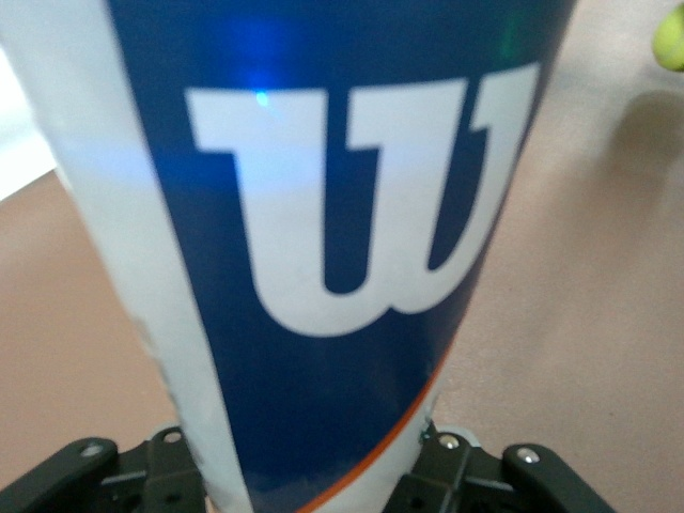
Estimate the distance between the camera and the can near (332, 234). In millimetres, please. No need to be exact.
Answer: 54
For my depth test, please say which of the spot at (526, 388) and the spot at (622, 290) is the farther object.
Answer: spot at (622, 290)
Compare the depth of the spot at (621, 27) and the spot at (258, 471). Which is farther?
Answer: spot at (621, 27)
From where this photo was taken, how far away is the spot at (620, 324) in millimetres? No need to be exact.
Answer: 256
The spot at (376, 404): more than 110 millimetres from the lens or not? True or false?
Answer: false
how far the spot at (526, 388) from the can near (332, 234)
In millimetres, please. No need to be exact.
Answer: 220
